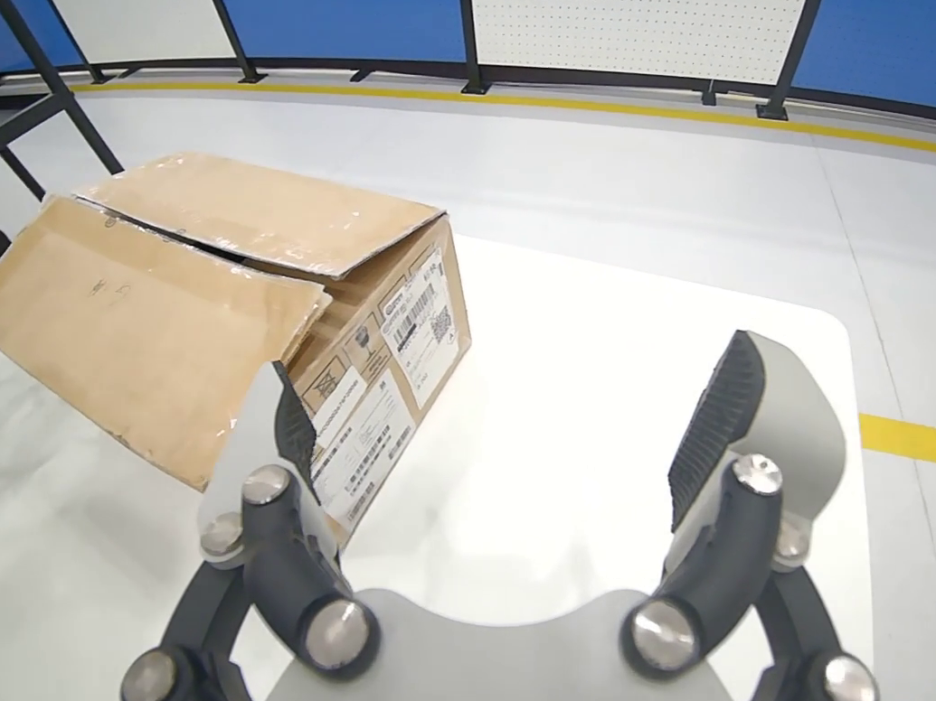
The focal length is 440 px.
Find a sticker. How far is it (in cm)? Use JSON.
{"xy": [419, 329], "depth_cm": 34.7}
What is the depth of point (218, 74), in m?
2.683
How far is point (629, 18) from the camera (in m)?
1.980
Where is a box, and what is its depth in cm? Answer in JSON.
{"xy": [146, 296], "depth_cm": 27.9}
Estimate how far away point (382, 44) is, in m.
2.340
